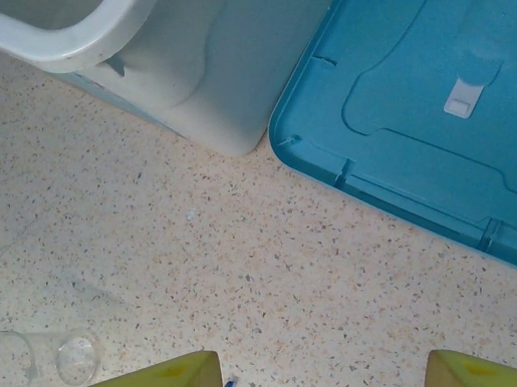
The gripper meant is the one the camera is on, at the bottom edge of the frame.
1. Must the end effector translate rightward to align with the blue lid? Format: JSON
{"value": true}
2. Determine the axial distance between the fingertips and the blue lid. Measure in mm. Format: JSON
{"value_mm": 214}
